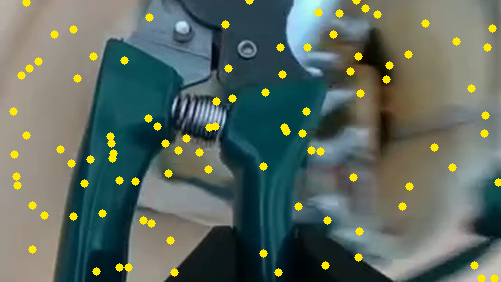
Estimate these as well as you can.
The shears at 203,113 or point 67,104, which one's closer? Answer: the shears at 203,113
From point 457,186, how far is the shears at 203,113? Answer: approx. 17.0 centimetres
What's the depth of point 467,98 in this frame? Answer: approx. 25.9 centimetres
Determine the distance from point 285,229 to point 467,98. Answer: approx. 19.5 centimetres
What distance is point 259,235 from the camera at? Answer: approx. 9.7 centimetres
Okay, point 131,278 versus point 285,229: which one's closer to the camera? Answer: point 285,229
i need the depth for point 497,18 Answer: approx. 25.3 centimetres
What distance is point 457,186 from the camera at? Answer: approx. 23.8 centimetres
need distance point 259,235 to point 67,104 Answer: approx. 20.8 centimetres
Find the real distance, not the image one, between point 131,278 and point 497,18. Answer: approx. 23.2 centimetres
